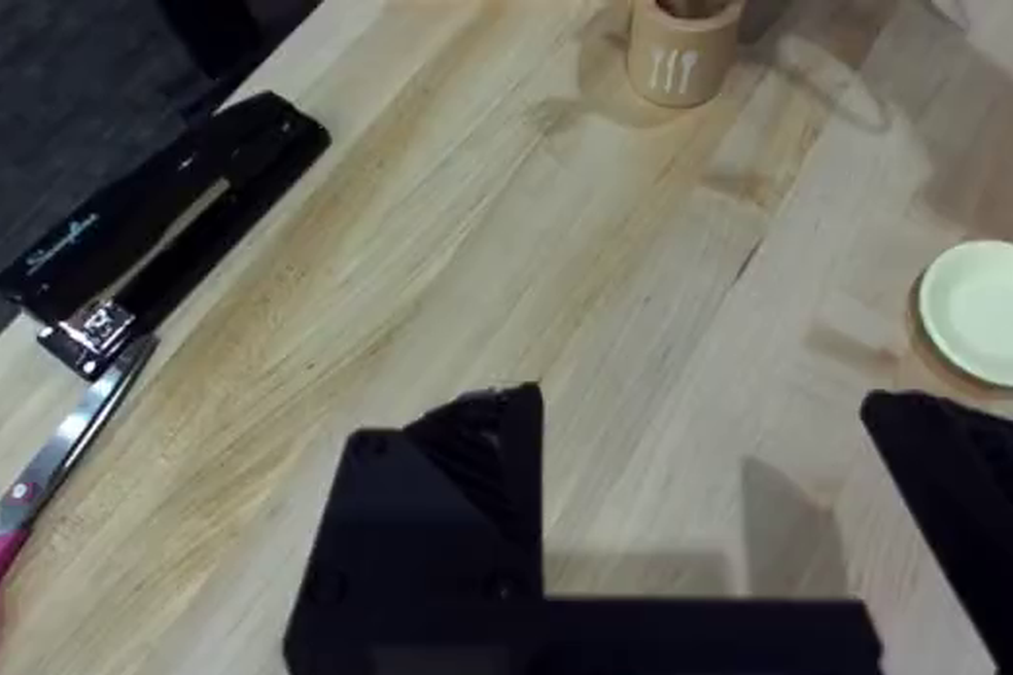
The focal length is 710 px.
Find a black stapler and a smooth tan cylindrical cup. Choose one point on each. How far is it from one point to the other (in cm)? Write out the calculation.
Black stapler: pixel (107, 273), depth ≈ 33.4 cm
Smooth tan cylindrical cup: pixel (681, 49), depth ≈ 37.8 cm
Gap across the image ≈ 30.6 cm
Depth gap = 37.8 - 33.4 = 4.4 cm
Total distance = sqrt(gap across the image^2 + depth gap^2) = sqrt(30.6^2 + 4.4^2) = 30.9 cm
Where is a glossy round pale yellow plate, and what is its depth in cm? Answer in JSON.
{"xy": [1002, 310], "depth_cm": 36.0}
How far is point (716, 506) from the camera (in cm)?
33.1
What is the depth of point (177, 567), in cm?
32.6
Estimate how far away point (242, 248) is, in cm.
38.9
